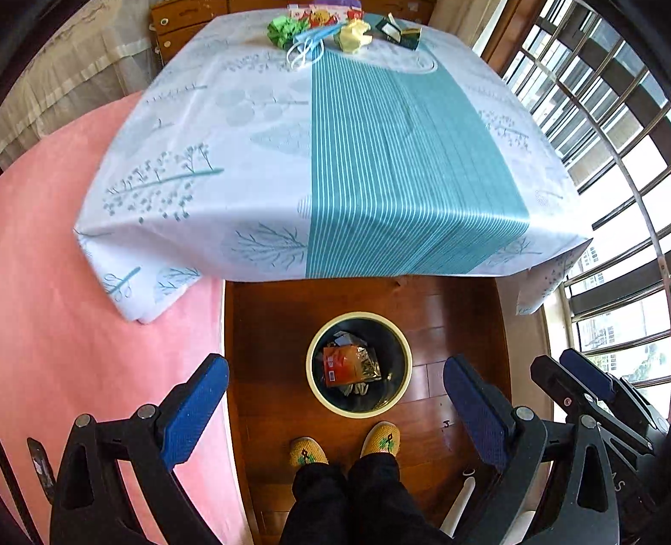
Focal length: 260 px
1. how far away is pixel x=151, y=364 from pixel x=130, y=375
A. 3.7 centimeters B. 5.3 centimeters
A
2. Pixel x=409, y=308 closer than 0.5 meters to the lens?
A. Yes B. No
B
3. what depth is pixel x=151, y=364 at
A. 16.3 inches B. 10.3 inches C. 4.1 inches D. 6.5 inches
B
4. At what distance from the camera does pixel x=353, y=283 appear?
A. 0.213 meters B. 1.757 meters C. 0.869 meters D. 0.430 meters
C
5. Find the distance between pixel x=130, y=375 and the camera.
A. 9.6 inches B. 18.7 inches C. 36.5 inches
A
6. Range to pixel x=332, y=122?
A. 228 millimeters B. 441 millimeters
A
